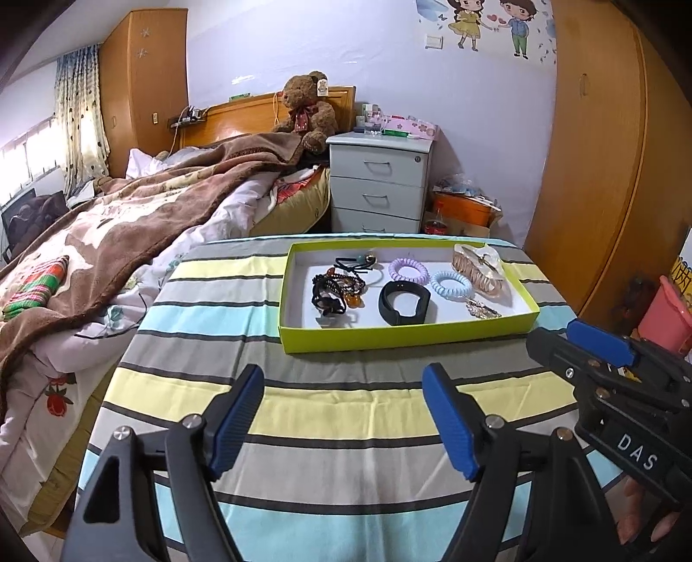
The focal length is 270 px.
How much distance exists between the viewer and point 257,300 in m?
0.298

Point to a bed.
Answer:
(130, 225)

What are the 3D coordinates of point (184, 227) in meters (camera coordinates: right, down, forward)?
(-0.407, -0.180, 0.585)

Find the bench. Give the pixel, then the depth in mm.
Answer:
(337, 415), 196 mm

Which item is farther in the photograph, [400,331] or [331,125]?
[331,125]

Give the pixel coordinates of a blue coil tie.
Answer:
[451, 285]

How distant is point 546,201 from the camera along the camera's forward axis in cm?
94.7

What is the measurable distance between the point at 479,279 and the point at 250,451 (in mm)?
303

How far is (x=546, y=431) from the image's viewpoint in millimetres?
165

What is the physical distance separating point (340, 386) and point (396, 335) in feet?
0.219

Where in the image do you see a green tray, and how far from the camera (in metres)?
[407,340], 0.238 metres

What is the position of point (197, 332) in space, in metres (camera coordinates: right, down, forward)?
(-0.158, 0.038, 0.258)

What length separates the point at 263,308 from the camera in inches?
11.39

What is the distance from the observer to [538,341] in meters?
0.115

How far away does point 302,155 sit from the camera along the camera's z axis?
1.051 meters

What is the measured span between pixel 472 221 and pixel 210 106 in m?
1.924

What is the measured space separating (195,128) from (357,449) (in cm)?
224.2

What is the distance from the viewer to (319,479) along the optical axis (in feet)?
0.510

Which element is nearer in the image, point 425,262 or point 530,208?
point 425,262

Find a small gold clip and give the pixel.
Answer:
(482, 309)

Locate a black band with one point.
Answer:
[405, 303]

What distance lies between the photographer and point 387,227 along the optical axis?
108.9cm

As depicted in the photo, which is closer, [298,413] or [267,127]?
[298,413]
